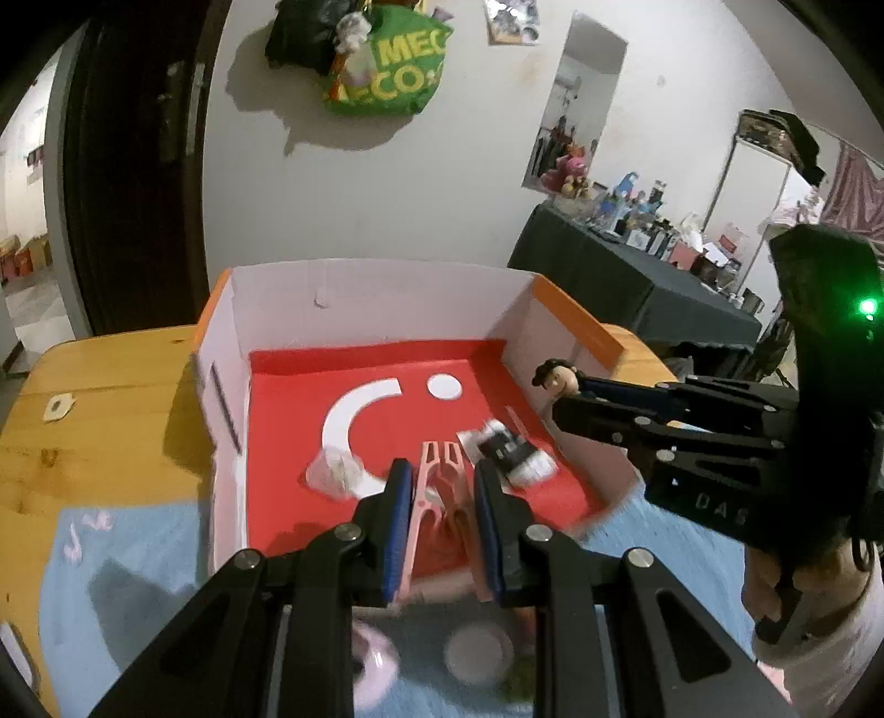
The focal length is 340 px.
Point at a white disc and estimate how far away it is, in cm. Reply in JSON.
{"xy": [443, 387], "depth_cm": 31.9}
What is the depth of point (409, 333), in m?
0.31
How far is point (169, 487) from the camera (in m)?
0.18
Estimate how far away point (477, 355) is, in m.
0.35
